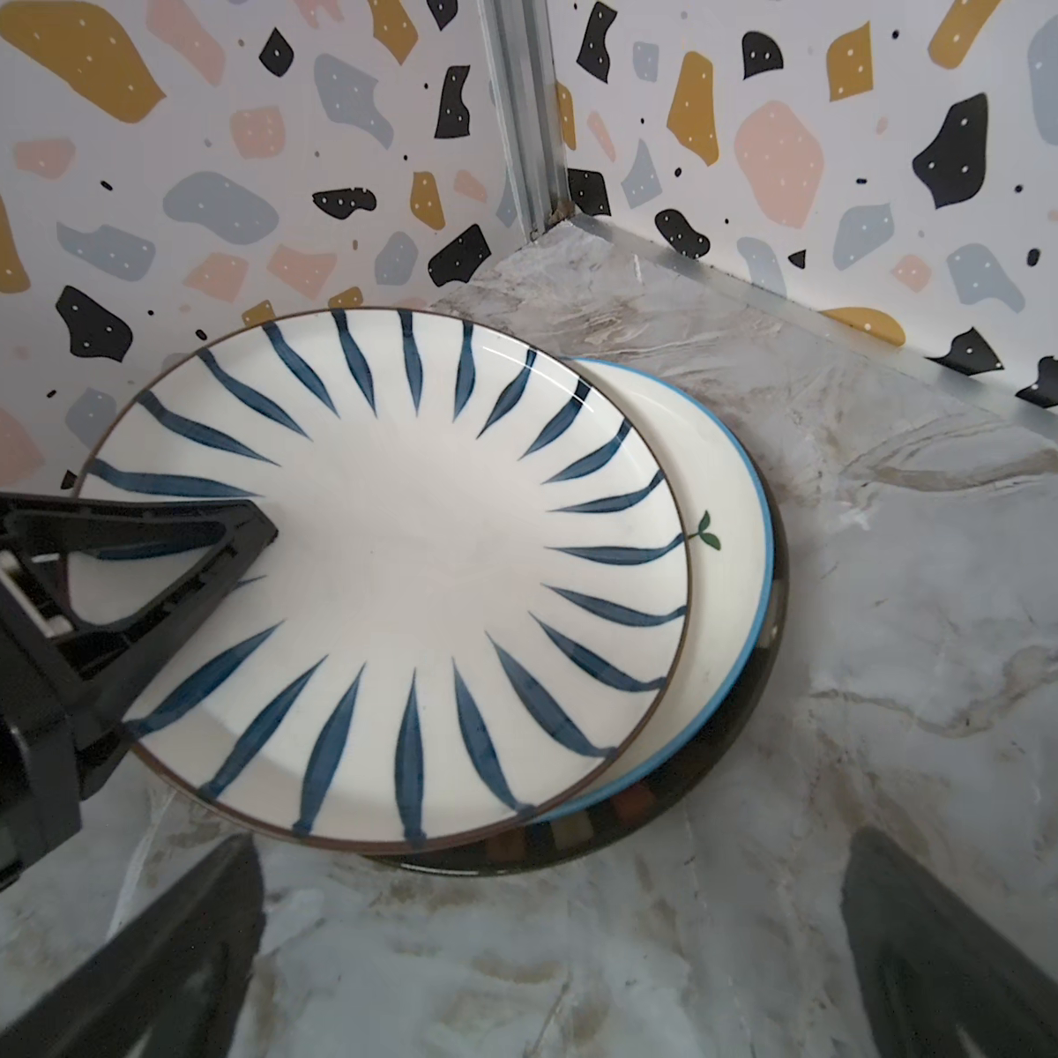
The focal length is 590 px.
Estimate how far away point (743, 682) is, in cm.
19.3
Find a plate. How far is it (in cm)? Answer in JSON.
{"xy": [412, 681], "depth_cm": 20.0}
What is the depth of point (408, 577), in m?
0.229
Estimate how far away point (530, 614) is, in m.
0.221
